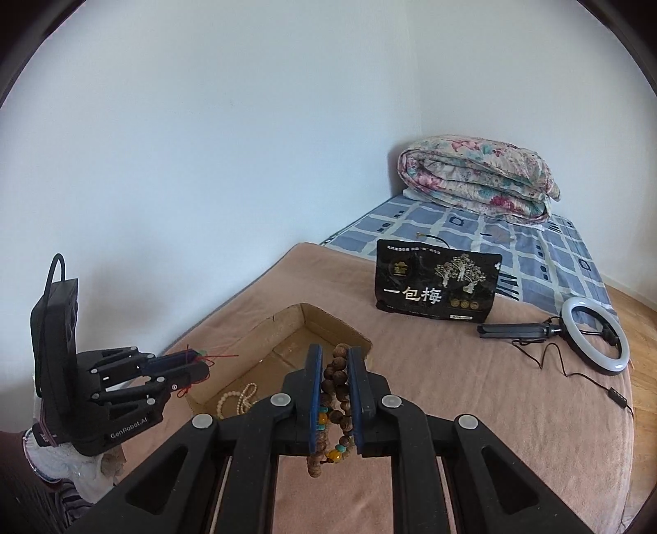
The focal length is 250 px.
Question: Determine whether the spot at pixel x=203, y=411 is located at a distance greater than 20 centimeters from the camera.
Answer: yes

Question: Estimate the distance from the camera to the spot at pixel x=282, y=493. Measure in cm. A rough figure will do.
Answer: 24 centimeters

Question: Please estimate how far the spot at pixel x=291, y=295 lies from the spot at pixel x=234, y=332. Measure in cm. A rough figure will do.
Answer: 15 centimeters

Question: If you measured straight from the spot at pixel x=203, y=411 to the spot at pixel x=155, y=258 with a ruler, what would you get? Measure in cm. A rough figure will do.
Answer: 29 centimeters

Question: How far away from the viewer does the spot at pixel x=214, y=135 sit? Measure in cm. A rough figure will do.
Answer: 41 centimeters

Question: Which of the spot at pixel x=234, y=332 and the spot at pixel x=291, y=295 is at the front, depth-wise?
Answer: the spot at pixel x=234, y=332

